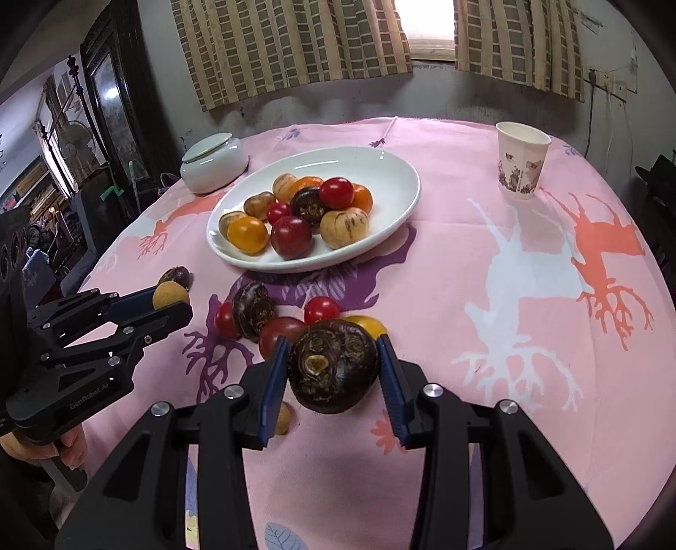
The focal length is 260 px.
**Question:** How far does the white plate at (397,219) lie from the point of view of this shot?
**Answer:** 21.4 centimeters.

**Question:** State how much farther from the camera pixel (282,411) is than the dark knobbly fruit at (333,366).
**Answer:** 4.3 centimeters.

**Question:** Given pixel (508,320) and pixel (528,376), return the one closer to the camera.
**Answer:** Pixel (528,376).

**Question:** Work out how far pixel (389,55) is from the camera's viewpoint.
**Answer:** 60.4 centimeters.

